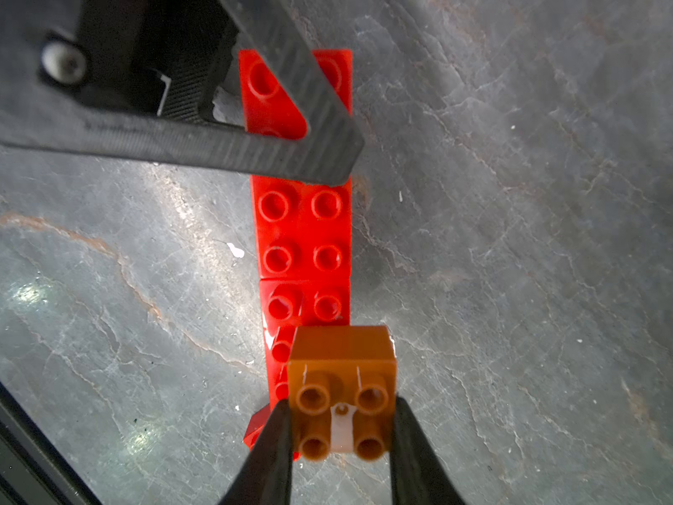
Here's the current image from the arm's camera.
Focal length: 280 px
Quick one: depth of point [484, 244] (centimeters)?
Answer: Approx. 17.2 centimeters.
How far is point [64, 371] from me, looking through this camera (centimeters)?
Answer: Approx. 19.4 centimeters.
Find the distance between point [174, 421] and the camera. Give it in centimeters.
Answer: Approx. 20.1 centimeters.
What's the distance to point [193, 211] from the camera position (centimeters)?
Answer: Approx. 17.1 centimeters.
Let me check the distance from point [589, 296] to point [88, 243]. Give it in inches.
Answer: Approx. 12.4 inches.
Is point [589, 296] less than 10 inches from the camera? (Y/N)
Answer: Y.
